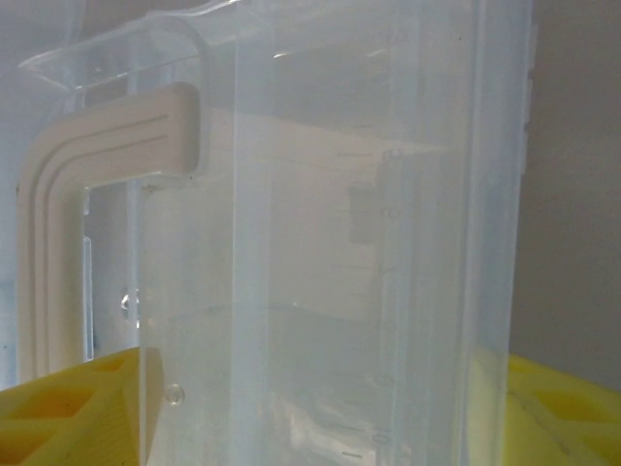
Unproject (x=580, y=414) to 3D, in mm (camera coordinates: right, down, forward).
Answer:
(52, 35, 72)

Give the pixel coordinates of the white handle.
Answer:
(106,136)

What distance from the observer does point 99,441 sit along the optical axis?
69 millimetres

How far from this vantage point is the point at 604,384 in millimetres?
156

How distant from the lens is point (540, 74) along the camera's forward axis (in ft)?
0.537

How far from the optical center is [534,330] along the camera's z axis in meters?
0.169

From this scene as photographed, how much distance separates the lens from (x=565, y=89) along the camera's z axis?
15.9 cm

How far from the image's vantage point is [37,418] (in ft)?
0.228

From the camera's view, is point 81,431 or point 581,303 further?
point 581,303

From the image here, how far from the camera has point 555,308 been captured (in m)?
0.164

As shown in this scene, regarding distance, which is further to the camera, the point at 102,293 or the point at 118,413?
the point at 102,293

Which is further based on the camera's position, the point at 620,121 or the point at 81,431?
the point at 620,121

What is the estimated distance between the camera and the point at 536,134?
166 millimetres

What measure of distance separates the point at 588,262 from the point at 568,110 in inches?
2.54

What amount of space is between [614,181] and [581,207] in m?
0.015

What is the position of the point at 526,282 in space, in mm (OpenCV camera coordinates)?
(98, 22, 170)

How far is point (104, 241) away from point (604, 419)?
1.260ft
